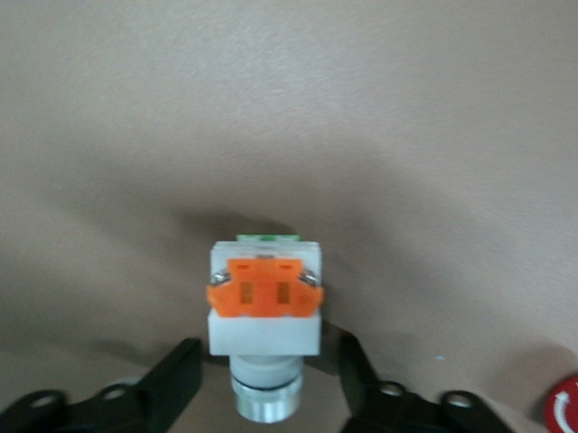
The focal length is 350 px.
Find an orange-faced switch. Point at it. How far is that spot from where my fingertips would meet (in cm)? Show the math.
Where the fingertips would meet: at (269, 352), depth ≈ 16.4 cm
Orange-faced switch: at (264, 288), depth ≈ 11.7 cm
Ahead = object depth − fingertip depth = 11.7 − 16.4 = -4.7 cm
Right of the fingertips ≈ 0.1 cm
Down from the fingertips ≈ -4.0 cm
Distance = √(ahead² + right² + down²) = √((-4.7)² + 0.1² + (-4.0)²) = 6.2 cm
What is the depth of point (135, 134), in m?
0.128
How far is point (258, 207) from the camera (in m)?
0.137
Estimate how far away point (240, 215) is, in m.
0.138
